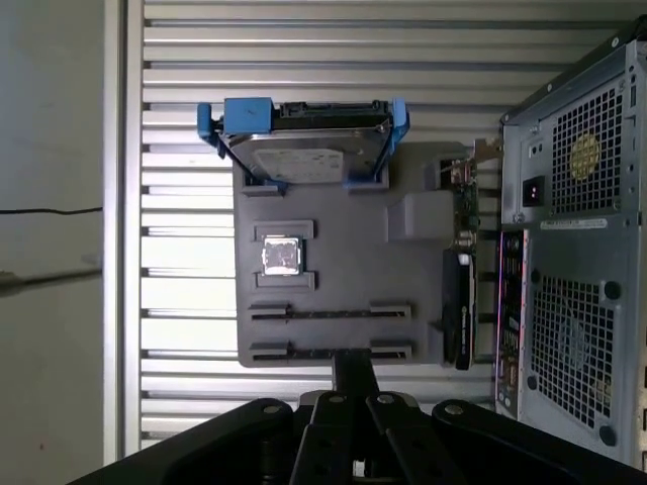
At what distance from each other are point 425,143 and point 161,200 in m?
0.254

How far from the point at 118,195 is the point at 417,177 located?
0.283 metres

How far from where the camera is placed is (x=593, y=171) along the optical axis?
0.261 meters

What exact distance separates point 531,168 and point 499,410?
0.218 metres

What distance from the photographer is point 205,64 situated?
0.378 m

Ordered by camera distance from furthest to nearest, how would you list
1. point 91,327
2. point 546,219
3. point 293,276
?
point 91,327
point 293,276
point 546,219

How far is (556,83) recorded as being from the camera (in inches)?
10.95

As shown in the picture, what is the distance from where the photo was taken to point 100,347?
3.909 feet

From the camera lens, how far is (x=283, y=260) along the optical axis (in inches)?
14.15

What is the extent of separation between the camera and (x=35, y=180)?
47.57 inches

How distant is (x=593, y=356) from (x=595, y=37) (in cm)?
30.6

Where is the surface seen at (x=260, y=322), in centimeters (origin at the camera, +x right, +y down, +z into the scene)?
(-5.9, 7.1, 37.1)

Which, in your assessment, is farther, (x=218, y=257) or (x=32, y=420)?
(x=32, y=420)

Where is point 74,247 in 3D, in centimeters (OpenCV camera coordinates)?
(-76.5, 0.1, 121.3)

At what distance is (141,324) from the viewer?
38.3 centimetres

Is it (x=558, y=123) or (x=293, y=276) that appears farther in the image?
(x=293, y=276)

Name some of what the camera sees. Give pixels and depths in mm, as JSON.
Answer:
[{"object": "slatted worktop", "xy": [302, 62], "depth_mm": 376}, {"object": "grey holder", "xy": [350, 289], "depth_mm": 370}, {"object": "ram", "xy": [457, 309], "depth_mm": 300}, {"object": "hard drive", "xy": [302, 151], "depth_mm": 255}, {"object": "computer case", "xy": [576, 253], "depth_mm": 254}]

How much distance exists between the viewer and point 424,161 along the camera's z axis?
368mm
